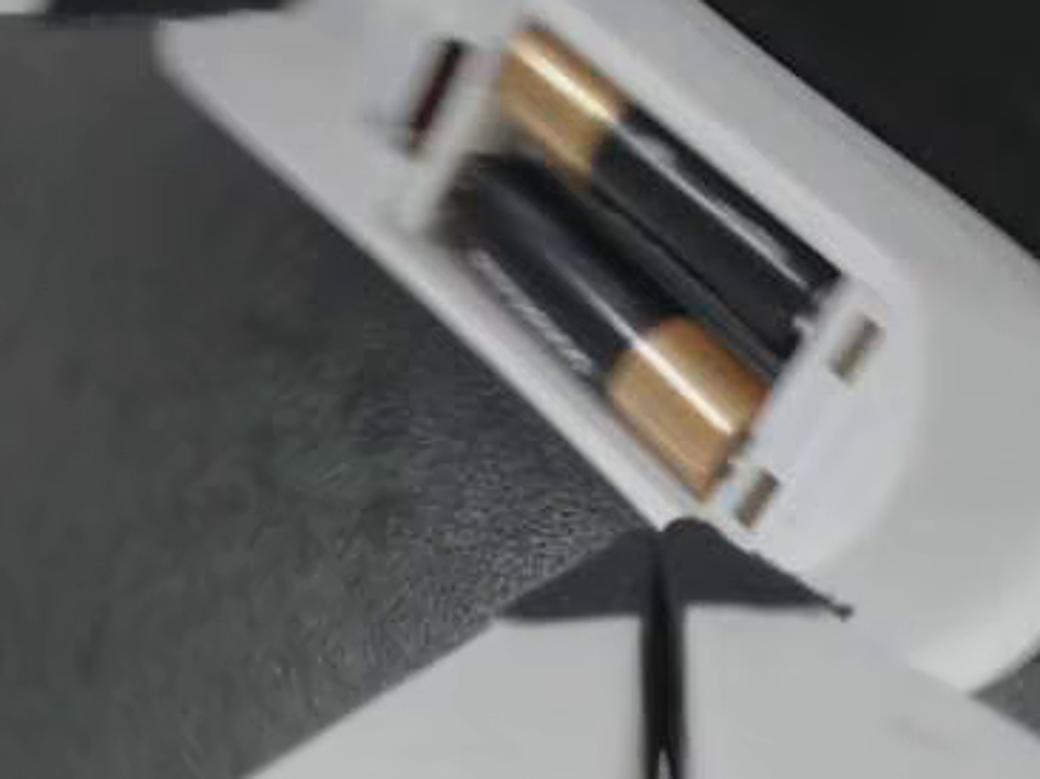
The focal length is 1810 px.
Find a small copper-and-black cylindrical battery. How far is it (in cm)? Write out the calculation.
Pixel: (689, 399)
Opposite edges: (563, 357), (643, 277)
Apparent size = √((643 − 563)² + (357 − 277)²) = 113 px
Physical size ≈ 1.3 cm
Depth = focal length × physical size ÷ apparent size = 1810 × 1.3 ÷ 113 = 20.8 cm
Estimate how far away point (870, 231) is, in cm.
18.1
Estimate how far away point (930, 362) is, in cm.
18.0
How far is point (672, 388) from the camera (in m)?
0.20
